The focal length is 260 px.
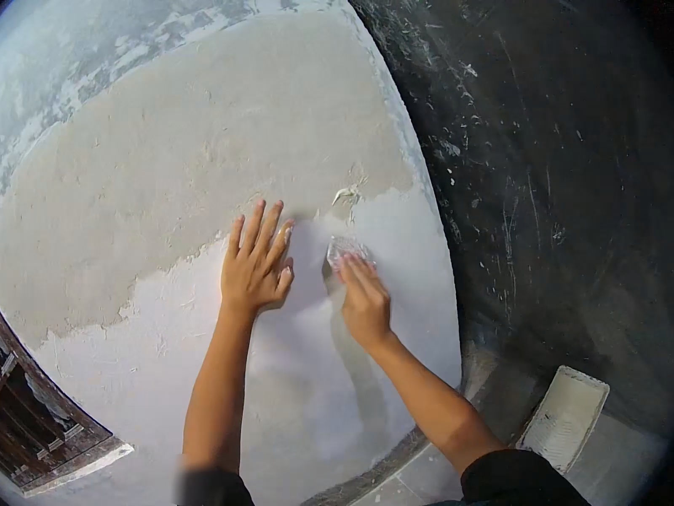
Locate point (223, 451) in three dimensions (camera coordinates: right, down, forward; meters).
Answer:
(-0.120, 0.219, 0.201)

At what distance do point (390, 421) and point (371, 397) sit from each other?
0.203 m

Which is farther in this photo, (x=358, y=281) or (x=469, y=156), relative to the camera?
(x=469, y=156)

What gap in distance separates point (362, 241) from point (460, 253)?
0.568 metres

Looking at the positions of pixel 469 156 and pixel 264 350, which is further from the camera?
pixel 469 156

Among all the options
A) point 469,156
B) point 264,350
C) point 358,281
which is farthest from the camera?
point 469,156

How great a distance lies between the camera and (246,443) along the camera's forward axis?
450 mm

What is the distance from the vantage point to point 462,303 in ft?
3.874

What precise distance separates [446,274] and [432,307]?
0.311 ft

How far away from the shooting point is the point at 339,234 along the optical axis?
1.463 feet

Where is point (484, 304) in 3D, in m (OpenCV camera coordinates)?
(0.651, 0.220, 0.987)

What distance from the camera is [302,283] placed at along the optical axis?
43.3cm

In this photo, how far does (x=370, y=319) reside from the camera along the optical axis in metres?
0.351

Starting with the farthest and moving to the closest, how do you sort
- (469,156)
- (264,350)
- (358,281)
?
1. (469,156)
2. (264,350)
3. (358,281)

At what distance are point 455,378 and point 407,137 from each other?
34.58 inches

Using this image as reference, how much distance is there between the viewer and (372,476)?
80.8 cm

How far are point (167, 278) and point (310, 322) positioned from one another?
0.851 ft

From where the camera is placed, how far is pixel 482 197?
2.011ft

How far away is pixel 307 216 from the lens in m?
0.414

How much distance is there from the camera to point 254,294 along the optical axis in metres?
0.340

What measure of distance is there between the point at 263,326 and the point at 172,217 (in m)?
0.233

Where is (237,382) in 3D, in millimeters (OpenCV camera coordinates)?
(-122, 162, 277)
